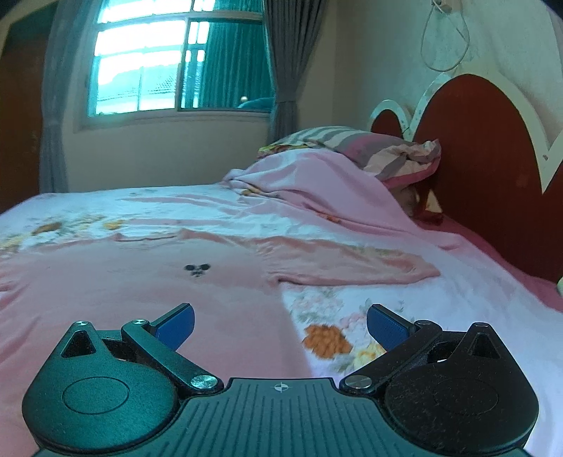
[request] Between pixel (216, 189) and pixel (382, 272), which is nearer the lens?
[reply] pixel (382, 272)
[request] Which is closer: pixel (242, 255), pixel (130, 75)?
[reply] pixel (242, 255)
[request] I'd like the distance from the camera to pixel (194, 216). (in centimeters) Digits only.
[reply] 70
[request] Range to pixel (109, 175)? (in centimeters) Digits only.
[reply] 152
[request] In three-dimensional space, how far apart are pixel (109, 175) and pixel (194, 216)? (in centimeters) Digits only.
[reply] 133
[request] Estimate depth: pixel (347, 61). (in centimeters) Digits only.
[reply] 146
